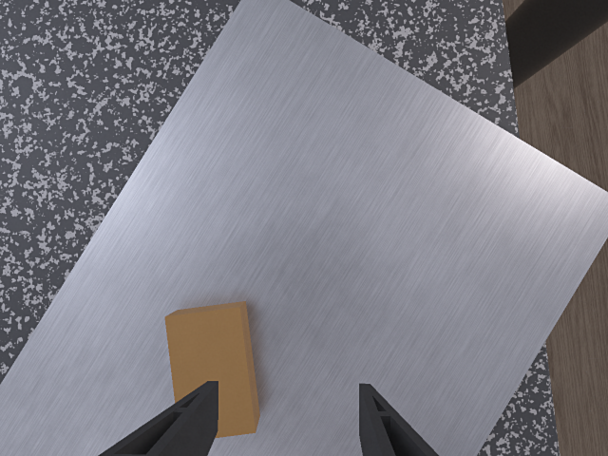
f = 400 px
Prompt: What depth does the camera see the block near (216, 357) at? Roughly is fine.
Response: 23 cm

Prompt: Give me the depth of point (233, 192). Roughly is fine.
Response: 25 cm

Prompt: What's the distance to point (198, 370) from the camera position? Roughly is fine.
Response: 23 cm

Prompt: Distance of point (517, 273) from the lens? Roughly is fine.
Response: 25 cm

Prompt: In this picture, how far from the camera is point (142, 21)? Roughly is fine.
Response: 25 cm

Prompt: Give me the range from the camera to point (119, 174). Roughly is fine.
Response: 25 cm

